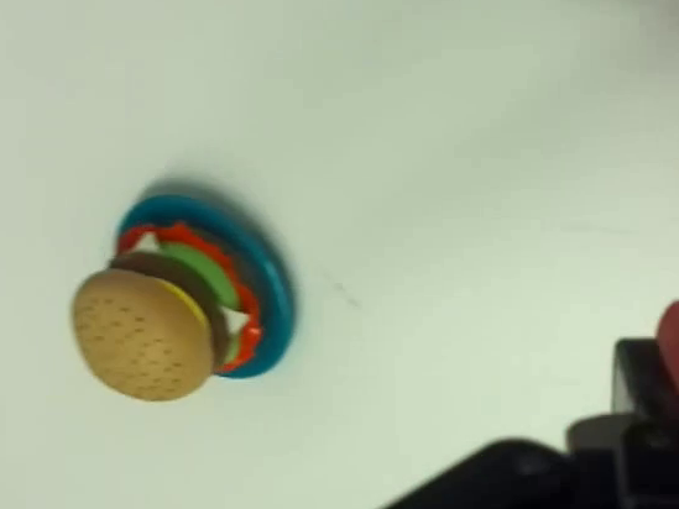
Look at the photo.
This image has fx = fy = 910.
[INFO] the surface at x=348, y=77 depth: 0.373 meters
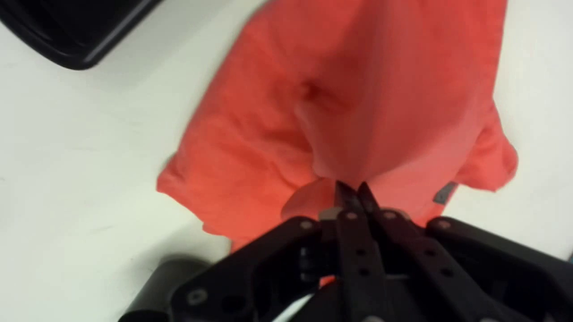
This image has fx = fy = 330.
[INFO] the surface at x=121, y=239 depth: 0.410 meters
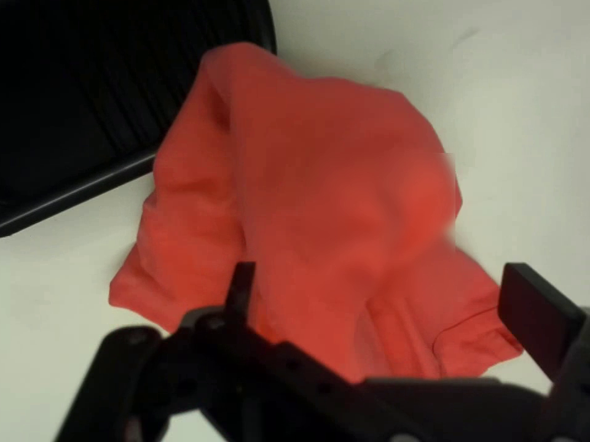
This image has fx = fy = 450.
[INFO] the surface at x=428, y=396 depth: 0.092 meters
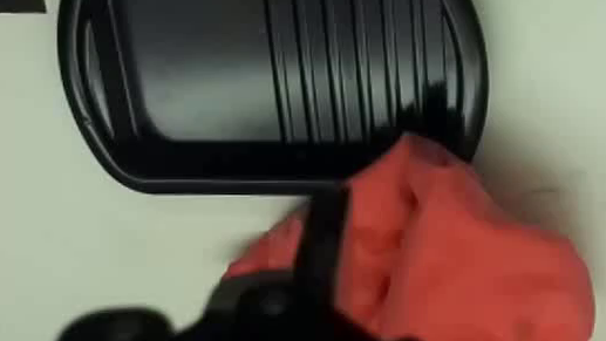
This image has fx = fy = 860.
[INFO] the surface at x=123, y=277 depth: 0.644 meters
